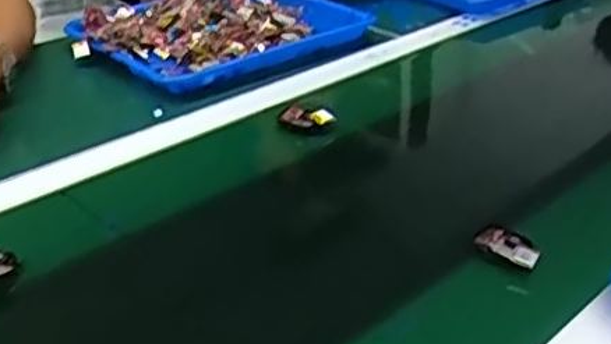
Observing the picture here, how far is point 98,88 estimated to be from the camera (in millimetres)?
872

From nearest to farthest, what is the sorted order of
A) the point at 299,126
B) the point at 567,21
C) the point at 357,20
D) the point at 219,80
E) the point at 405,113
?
the point at 299,126 → the point at 219,80 → the point at 357,20 → the point at 567,21 → the point at 405,113

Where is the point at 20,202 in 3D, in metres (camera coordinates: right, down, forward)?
(-0.235, 0.025, 0.657)

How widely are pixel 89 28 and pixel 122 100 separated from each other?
0.16 metres

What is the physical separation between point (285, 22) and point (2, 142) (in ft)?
1.26

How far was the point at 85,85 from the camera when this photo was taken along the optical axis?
0.88 m

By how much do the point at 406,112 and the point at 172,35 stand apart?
1.50 metres

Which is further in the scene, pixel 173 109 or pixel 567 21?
pixel 567 21

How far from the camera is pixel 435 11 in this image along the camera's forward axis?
1.12m

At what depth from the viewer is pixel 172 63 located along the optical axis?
0.89 metres

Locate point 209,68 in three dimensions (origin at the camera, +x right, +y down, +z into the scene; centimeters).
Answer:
(-10.7, -11.6, 88.9)

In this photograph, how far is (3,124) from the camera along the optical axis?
0.84m

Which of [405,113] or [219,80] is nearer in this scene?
[219,80]

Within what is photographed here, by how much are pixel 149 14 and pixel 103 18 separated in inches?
2.19

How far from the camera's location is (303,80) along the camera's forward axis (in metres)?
0.95

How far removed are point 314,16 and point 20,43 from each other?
0.40m

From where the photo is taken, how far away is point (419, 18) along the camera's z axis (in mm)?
1131

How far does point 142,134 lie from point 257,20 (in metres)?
0.28

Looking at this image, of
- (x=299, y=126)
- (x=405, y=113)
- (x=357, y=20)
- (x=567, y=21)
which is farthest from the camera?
(x=405, y=113)

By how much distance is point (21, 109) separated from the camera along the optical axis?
2.814 feet

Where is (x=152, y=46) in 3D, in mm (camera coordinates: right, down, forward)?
(-182, -150, 945)

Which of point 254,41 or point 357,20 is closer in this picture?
point 254,41

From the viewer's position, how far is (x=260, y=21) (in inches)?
38.85
